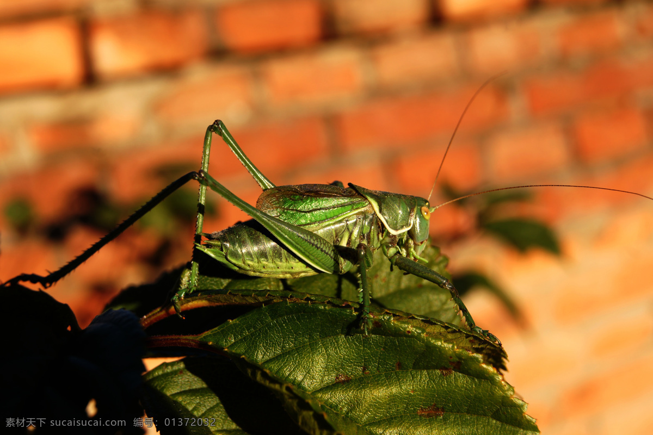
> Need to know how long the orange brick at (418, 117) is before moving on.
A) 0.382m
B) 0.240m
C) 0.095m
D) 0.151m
B
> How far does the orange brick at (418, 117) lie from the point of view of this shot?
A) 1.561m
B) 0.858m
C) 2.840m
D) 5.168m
B
